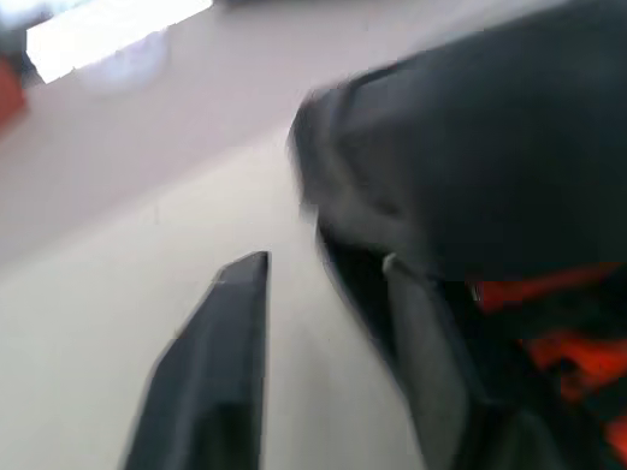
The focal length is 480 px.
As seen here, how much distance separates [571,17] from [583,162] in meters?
0.018

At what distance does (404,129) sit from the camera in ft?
0.231

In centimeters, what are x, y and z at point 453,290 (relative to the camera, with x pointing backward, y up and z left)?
(-7.8, -0.9, -2.2)

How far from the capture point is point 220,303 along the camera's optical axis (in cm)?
7.3

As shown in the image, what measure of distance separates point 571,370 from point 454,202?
0.122 ft

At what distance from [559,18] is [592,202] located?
0.076ft

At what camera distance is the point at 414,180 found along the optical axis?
0.070 metres

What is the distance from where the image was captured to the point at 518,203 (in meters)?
0.064

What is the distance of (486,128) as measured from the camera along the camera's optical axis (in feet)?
0.207

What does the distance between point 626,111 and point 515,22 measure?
18 millimetres

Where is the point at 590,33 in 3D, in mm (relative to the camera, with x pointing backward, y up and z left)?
(-58, 24, -33)

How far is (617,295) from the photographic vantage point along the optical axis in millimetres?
81

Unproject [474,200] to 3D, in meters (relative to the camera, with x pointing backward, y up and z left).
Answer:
(-0.066, 0.005, -0.022)

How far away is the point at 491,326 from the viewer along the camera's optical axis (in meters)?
0.074

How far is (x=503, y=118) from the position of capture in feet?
0.204

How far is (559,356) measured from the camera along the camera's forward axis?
0.081 m
